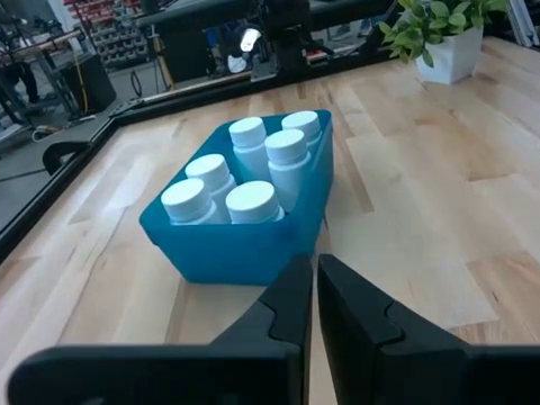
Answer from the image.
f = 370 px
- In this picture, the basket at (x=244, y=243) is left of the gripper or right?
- That's left.
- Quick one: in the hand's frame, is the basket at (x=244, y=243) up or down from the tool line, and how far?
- Move the gripper 5.6 cm down.
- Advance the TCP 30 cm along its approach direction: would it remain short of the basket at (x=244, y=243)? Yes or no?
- No
